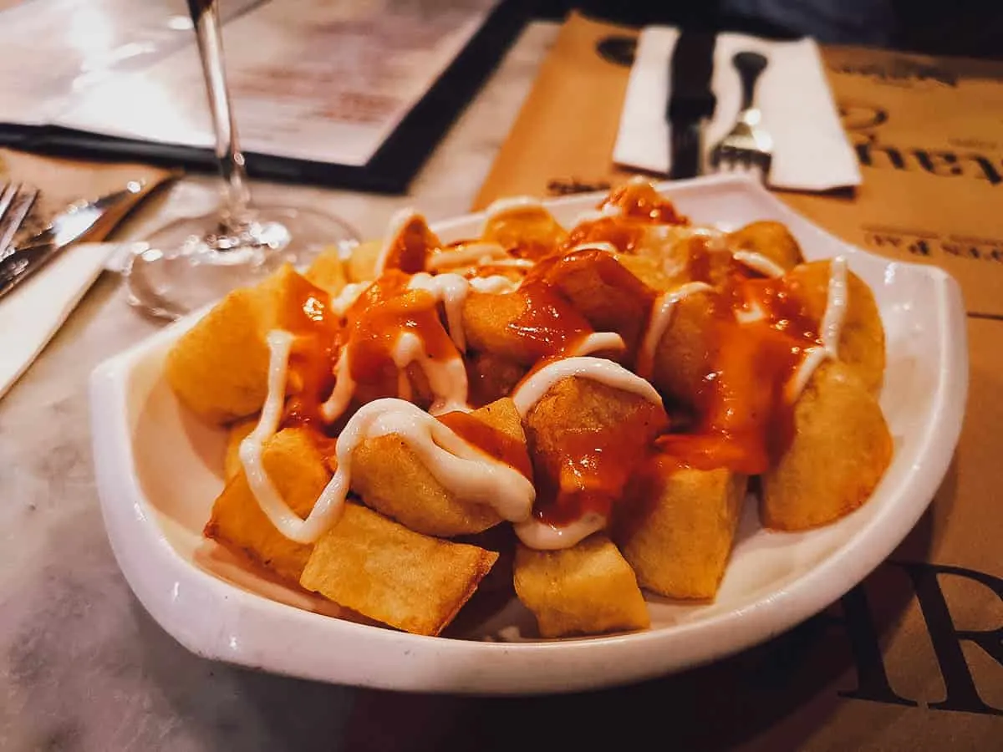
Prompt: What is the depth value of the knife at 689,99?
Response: 61.8 cm

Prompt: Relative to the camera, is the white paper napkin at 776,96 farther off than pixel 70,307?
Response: yes

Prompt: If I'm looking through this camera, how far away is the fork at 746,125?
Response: 60.9 cm

